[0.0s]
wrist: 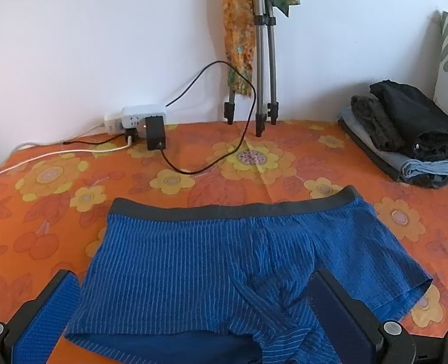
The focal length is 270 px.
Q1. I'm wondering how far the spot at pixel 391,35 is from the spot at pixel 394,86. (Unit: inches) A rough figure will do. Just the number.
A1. 6

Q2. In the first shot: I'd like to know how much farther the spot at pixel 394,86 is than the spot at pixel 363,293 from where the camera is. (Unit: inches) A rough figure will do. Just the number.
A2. 12

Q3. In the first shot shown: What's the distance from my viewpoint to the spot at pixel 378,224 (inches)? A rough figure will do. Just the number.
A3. 13

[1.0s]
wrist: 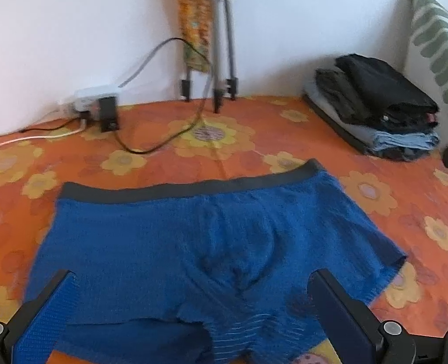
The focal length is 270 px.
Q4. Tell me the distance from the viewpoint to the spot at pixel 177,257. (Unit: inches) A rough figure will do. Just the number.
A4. 10

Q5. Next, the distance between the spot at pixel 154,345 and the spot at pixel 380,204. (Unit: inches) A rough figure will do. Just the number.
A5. 13

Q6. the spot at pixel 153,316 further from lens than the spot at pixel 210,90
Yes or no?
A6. no

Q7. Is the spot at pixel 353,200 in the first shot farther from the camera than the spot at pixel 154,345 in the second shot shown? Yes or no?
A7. yes

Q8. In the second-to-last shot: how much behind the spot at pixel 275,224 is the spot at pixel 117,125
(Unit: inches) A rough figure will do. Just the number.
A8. 9

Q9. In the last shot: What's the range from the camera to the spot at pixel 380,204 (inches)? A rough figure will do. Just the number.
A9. 14

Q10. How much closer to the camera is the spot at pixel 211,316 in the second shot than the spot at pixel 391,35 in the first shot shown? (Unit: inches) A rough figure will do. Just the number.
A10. 14

